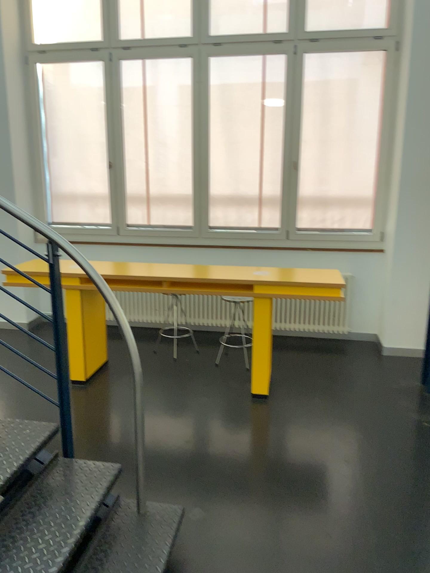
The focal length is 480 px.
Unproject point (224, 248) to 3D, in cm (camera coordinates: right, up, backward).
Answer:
(10, 32, -486)

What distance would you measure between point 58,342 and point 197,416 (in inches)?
52.0

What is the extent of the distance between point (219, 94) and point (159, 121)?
67 cm

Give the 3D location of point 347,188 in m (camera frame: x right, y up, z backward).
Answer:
(1.29, 0.89, -4.61)

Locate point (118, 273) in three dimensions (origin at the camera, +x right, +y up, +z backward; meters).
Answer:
(-0.73, 0.05, -3.67)

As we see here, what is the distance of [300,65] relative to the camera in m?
4.43

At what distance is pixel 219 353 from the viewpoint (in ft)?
14.2

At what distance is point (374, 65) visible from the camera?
4.32 m

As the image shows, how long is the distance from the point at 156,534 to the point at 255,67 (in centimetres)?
406

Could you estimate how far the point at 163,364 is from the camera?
4070mm

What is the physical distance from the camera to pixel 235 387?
365 centimetres

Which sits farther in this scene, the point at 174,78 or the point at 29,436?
the point at 174,78

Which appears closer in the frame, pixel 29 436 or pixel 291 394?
pixel 29 436

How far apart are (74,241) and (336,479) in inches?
134

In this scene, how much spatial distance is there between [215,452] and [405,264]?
2413mm

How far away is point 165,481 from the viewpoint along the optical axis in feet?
8.31

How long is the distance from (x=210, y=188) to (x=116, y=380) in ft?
7.04

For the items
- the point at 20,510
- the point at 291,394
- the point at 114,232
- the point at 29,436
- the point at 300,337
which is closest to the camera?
the point at 20,510

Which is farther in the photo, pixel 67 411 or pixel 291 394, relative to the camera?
pixel 291 394

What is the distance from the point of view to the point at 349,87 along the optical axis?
175 inches

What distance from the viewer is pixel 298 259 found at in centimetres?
473

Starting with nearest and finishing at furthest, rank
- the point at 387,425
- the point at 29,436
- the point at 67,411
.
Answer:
the point at 29,436
the point at 67,411
the point at 387,425

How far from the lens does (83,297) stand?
3.82m
